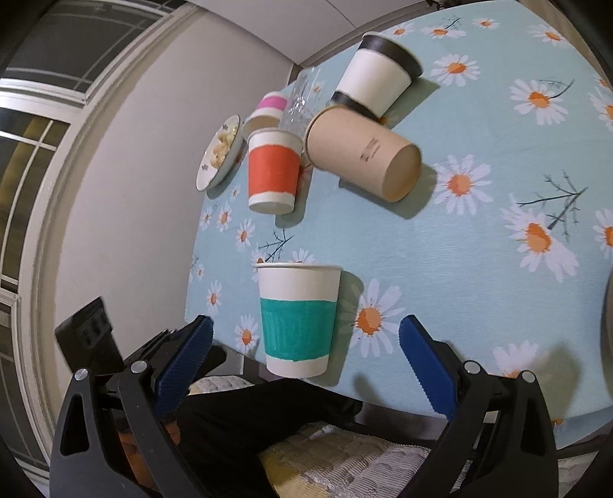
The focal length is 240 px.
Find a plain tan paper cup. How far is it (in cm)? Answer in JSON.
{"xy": [345, 144], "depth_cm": 16.6}
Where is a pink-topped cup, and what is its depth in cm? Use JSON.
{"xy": [267, 115], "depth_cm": 28.2}
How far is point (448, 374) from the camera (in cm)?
6.3
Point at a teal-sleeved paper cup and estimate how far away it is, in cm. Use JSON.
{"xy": [299, 294], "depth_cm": 17.0}
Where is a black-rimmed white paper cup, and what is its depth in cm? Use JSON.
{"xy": [382, 69], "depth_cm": 16.1}
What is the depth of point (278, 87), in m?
1.142
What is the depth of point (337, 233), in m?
0.230
